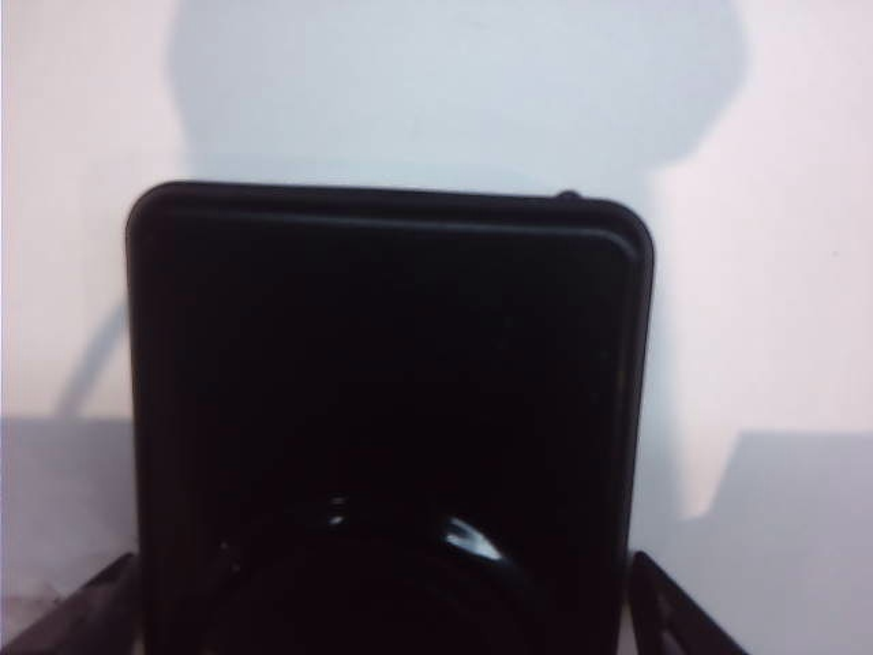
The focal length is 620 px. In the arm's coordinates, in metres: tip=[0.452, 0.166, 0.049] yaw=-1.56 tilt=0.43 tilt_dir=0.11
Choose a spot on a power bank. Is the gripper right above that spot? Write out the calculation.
Power bank: pixel (390, 410)
Going straight down, the gripper lands at: (386, 567)
Offset right in the picture ≈ 0.001 m
Offset up in the picture ≈ 0.028 m
Picture right, in the arm's axes = (cos(yaw), sin(yaw)) = (cos(-1.56), sin(-1.56)) = (0.011, -1.000)
Picture up, in the arm's axes = (-sin(yaw), cos(yaw)) = (1.000, 0.011)
Move = offset right × picture right + offset up × picture up = 0.001 × (0.011, -1.000) + 0.028 × (1.000, 0.011) = (0.028, -0.001) m
Target = tip + move = (0.452, 0.166) + (0.028, -0.001) = (0.480, 0.165) m
Length of the move = √(0.028² + (-0.001)²) = 0.028 m
Lined up (within 0.02 m)? 0.028 ≥ 0.02, so no
